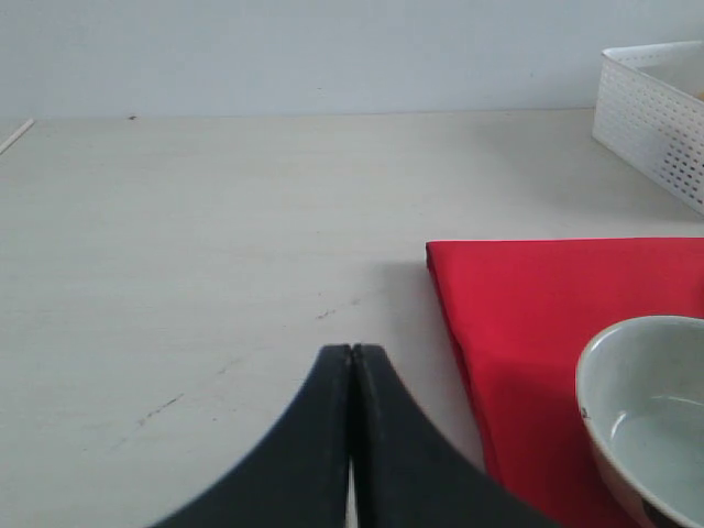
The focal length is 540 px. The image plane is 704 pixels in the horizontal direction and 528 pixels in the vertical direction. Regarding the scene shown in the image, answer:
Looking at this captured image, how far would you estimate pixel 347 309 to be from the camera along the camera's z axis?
38.0 cm

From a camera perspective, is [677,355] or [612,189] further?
[612,189]

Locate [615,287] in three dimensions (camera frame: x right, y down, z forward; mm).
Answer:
(180, 33, 371)

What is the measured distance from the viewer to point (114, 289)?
40.4 centimetres

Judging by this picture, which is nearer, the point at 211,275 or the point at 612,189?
the point at 211,275

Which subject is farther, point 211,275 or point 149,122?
point 149,122

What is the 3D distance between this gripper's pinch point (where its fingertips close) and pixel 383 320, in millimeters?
253

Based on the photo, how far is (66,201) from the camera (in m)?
0.507

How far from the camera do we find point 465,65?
63.1cm

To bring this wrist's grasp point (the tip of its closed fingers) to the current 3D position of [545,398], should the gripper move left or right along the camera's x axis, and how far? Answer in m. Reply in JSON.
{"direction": "right", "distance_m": 0.104}

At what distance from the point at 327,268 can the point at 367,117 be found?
296 mm

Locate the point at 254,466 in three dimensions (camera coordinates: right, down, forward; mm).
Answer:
(-12, 30, 71)

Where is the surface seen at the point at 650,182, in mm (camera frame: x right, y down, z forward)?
(282, -54, 513)

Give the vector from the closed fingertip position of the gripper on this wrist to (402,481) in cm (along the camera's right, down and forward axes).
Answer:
(0.5, -0.2, -5.2)

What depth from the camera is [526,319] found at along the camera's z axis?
346mm

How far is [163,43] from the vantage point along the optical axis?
614 mm

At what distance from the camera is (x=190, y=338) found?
36.2 cm

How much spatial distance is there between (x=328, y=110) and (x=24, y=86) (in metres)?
0.357

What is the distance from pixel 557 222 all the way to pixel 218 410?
31.4 centimetres

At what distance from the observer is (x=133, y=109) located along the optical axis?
2.166 ft

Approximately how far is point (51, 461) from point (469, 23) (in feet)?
1.826

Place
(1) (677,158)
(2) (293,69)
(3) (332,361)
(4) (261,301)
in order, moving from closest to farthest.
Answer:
(3) (332,361) → (4) (261,301) → (1) (677,158) → (2) (293,69)

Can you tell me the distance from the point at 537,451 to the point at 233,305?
8.60 inches

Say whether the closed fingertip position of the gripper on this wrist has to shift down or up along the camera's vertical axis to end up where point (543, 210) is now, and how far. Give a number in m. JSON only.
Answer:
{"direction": "up", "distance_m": 0.057}

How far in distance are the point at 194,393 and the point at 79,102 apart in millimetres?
477

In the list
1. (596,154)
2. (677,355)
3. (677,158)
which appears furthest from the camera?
(596,154)

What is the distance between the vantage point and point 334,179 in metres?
0.531
